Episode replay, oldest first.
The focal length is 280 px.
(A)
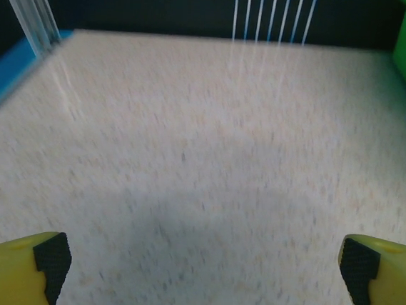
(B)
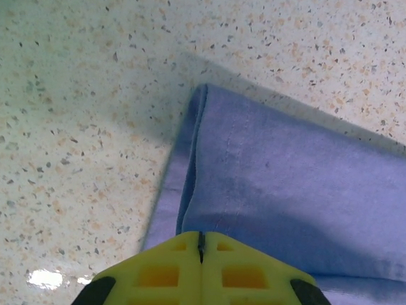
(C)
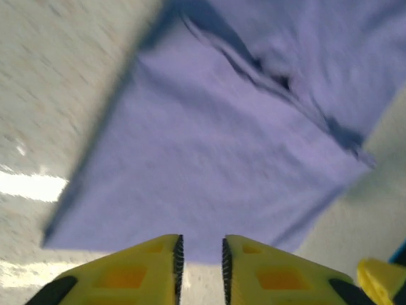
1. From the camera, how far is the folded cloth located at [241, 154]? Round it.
about 0.26 metres
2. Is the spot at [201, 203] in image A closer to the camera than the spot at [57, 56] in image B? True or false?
false
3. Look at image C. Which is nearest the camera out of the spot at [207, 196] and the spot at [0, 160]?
the spot at [0, 160]
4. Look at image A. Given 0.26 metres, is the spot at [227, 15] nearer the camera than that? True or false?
false
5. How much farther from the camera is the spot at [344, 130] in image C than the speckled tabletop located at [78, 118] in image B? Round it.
0.18 metres
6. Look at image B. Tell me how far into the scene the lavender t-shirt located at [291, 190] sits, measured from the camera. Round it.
about 0.16 metres
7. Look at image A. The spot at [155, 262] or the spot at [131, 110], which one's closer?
the spot at [155, 262]
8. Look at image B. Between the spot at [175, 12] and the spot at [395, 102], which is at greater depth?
the spot at [395, 102]
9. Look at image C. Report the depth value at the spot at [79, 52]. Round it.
about 0.16 metres
